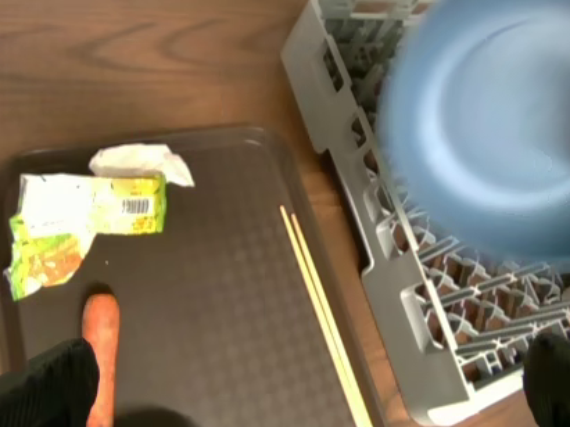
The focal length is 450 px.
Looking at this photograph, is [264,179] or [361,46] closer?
[264,179]

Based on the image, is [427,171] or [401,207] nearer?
[427,171]

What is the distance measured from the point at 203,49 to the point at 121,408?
0.404m

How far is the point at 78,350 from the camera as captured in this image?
93 mm

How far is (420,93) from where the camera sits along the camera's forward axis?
29.4 centimetres

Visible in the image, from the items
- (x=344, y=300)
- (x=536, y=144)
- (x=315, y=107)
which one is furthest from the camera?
(x=315, y=107)

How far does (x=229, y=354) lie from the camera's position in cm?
43.1

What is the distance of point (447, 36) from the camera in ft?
0.904

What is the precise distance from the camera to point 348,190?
498 millimetres

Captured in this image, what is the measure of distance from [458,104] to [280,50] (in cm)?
35.4

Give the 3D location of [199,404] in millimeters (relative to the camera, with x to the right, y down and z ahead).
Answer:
(-76, 169, 408)

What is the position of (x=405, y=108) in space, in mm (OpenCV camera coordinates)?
(80, -69, 292)

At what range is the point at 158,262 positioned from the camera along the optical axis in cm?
44.1

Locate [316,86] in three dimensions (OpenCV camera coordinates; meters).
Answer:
(0.038, -0.149, 0.525)

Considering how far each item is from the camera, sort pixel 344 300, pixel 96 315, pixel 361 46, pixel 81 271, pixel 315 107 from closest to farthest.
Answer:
pixel 96 315, pixel 81 271, pixel 344 300, pixel 315 107, pixel 361 46

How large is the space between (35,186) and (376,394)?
1.190 ft

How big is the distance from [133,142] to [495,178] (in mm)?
355

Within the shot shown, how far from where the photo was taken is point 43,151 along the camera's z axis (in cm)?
44.5

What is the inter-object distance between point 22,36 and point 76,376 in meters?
0.515

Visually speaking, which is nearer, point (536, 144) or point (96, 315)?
point (536, 144)

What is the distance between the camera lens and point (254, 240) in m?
0.479

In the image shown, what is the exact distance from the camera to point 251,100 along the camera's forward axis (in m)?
0.550

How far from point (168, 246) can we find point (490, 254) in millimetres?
299
